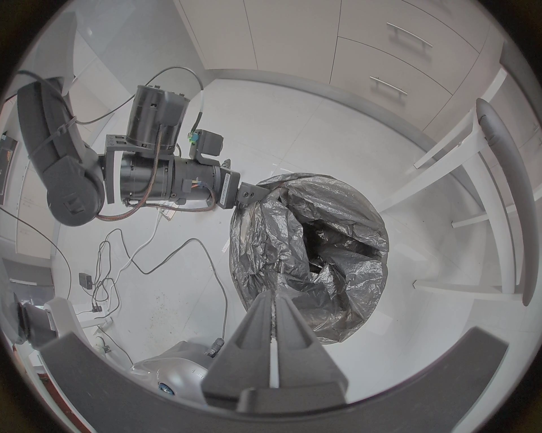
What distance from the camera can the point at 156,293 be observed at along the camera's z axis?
0.466 meters

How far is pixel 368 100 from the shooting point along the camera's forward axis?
1.472 feet

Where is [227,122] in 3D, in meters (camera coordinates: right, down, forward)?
(-0.208, -0.455, 0.614)

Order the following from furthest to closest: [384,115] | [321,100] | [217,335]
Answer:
1. [321,100]
2. [384,115]
3. [217,335]

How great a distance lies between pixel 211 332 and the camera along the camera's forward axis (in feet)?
1.358

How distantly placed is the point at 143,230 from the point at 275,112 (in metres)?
0.823

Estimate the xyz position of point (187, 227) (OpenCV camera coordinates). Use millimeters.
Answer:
(-322, 40, 514)

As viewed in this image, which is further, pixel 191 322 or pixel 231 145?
pixel 231 145

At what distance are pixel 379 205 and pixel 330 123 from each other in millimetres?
416

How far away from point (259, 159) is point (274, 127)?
0.179 m

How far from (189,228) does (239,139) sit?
0.419m

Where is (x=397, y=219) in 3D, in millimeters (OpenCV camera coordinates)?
(465, 8, 435)

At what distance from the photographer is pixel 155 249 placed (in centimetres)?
50.9

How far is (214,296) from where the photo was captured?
44.5 centimetres

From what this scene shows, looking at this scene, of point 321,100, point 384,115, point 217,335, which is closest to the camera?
point 217,335

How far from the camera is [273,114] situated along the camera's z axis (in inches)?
23.36

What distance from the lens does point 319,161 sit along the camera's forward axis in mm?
515

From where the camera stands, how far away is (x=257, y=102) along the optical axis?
0.626m

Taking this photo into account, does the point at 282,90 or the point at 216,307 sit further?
the point at 282,90

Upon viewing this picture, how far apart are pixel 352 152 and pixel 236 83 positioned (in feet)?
2.646

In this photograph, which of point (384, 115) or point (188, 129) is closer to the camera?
point (384, 115)

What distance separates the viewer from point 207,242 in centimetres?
49.1
